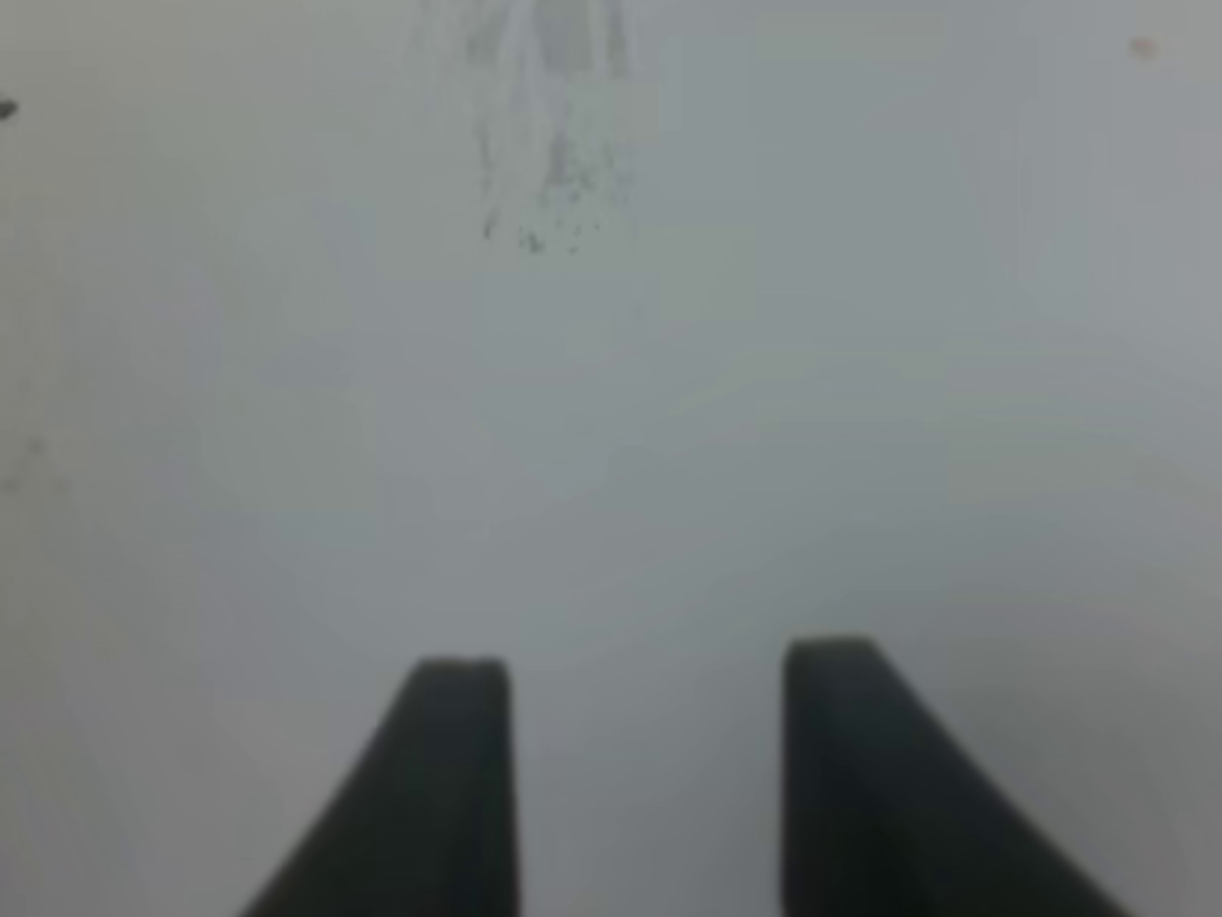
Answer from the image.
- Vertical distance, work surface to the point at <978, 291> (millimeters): 0
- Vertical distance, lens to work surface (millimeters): 344
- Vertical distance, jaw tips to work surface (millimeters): 229
